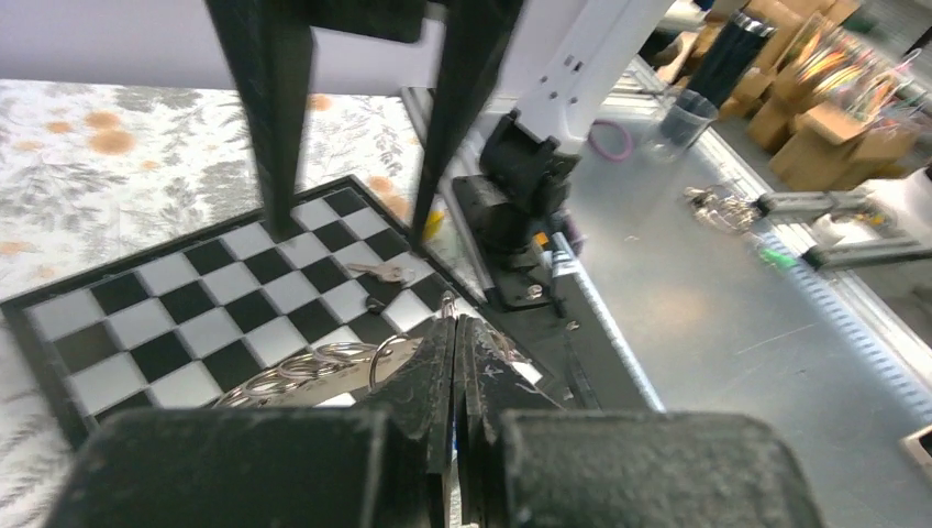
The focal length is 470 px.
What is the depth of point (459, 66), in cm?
12.0
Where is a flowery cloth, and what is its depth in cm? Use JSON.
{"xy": [128, 156], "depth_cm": 49.3}
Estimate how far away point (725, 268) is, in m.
0.626
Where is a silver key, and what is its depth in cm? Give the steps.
Location: (389, 274)
Edge pixels: (351, 264), (408, 278)
Apparent size = sqrt((408 - 351)^2 + (278 - 264)^2) = 59 px
Real size ≈ 5.5 cm
Distance from the camera = focal length * real size / apparent size = 470 * 5.5 / 59 = 43.8 cm
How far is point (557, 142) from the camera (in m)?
0.412
